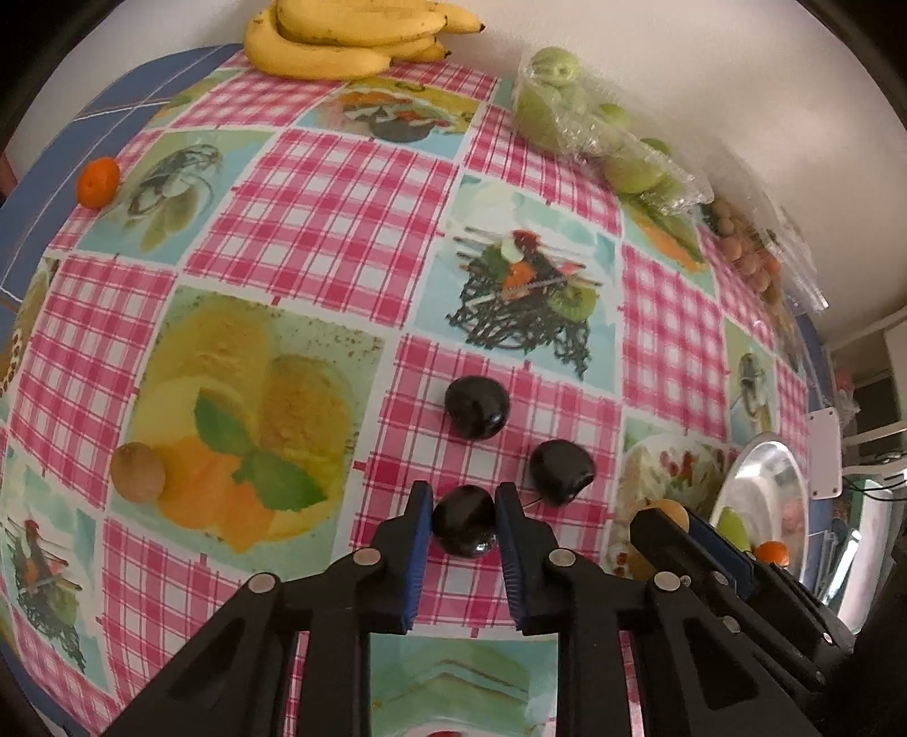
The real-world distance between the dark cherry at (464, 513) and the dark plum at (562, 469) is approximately 4.7 centimeters.
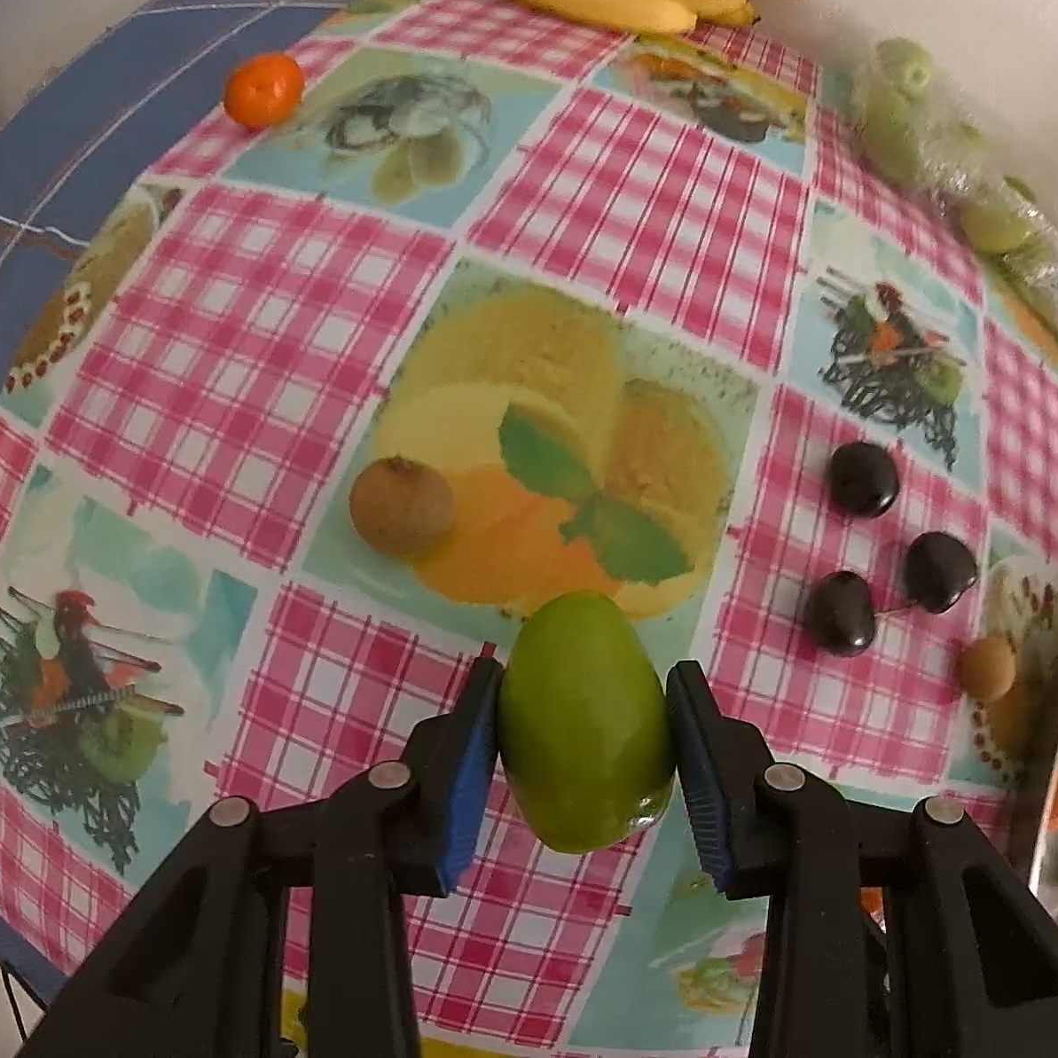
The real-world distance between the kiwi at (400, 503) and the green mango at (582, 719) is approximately 6.8 centimeters.
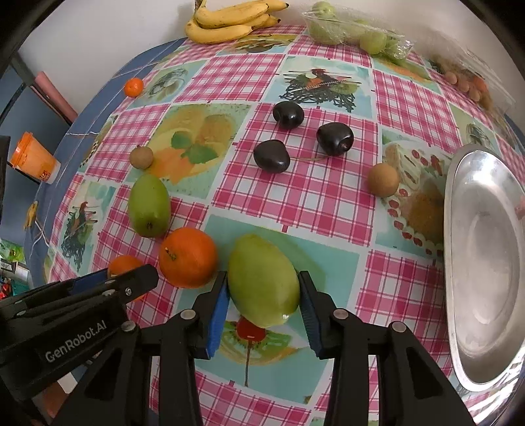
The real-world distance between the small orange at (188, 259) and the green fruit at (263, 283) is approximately 4.6 centimeters.
